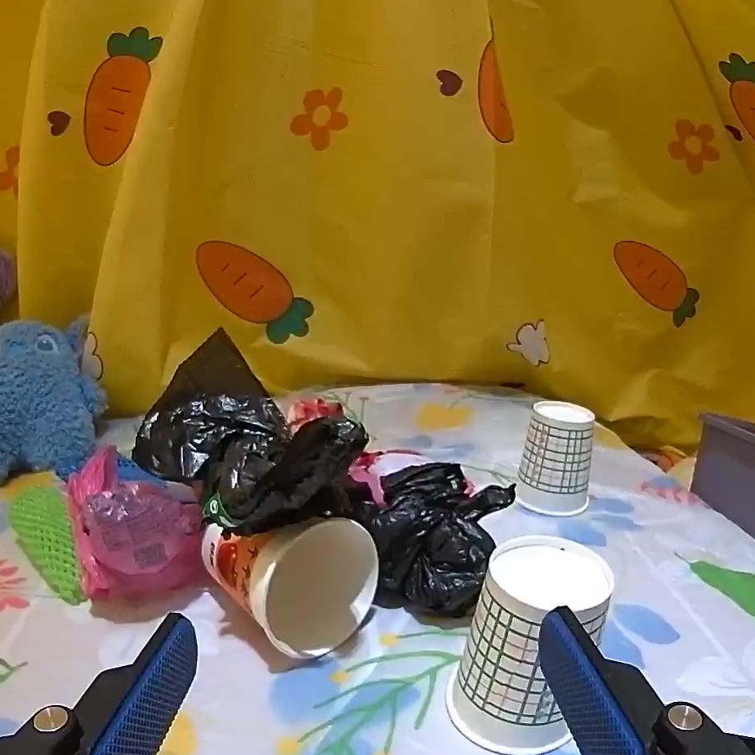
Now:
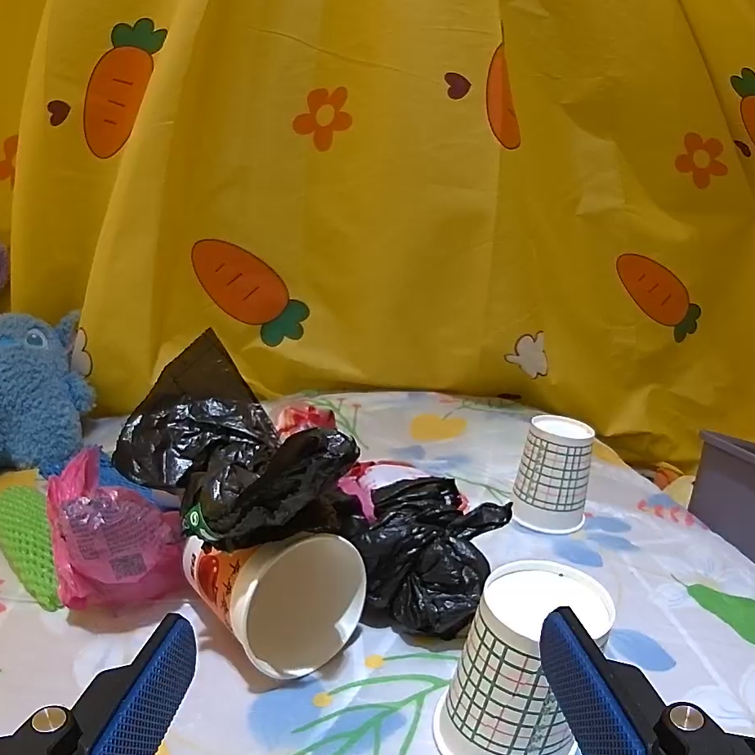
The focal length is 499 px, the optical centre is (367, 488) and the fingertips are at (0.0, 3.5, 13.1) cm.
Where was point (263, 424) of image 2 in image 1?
[275, 417]
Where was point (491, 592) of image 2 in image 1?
[496, 566]
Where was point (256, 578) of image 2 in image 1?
[274, 562]
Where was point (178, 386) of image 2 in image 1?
[193, 383]
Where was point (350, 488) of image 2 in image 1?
[360, 476]
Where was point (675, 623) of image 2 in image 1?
[678, 597]
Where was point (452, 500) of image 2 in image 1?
[458, 484]
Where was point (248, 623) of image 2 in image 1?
[267, 605]
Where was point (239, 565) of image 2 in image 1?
[257, 549]
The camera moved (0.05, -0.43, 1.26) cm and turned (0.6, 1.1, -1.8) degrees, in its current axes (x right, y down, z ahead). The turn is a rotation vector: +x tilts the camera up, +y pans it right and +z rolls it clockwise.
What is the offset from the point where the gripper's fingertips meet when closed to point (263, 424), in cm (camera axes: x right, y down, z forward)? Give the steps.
In image 1: (275, 417)
Lens distortion: small
Corrected for the turn = (275, 417) rotated by (-0.6, -1.1, 1.8) degrees = (267, 419)
Disparity in y = 419 − 424 = -5 px, too small to triangulate
Estimated depth ≈ 26.5 cm
Right of the camera = (x − centre x) × depth / focal length = (263 − 367) × 26.5 / 499 = -5.5 cm
Down from the camera = (y − centre y) × depth / focal length = (424 − 488) × 26.5 / 499 = -3.4 cm
Offset = (right, down, depth) − fingertips = (-5.5, -3.4, 26.5) − (0.0, 3.5, 13.1) = (-5.5, -6.9, 13.4) cm
Would the fingertips close on that exact spot? no
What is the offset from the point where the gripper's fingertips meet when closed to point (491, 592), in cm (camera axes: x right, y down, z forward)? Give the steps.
In image 1: (496, 566)
Lens distortion: too large to triangulate
Estimated depth ≈ 17.5 cm
Right of the camera ≈ 4.5 cm
Down from the camera ≈ 3.8 cm
Offset = (right, down, depth) − fingertips = (4.5, 3.8, 17.5) − (0.0, 3.5, 13.1) = (4.5, 0.3, 4.4) cm
Would the fingertips close on that exact spot? no
